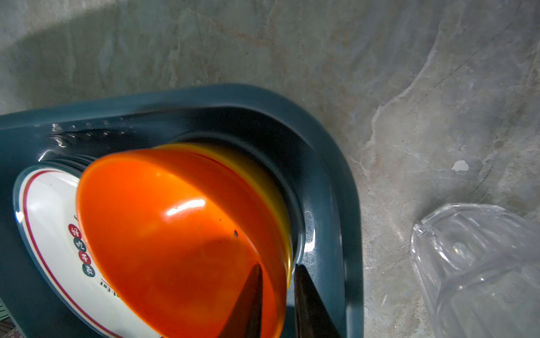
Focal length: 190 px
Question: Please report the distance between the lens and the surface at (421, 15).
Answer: Approx. 4.1in

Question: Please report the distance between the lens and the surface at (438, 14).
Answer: Approx. 4.1in

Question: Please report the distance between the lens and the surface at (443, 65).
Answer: Approx. 4.3in

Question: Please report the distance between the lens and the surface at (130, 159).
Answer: Approx. 2.8in

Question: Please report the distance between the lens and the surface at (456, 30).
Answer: Approx. 4.1in

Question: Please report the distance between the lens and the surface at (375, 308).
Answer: Approx. 6.6in

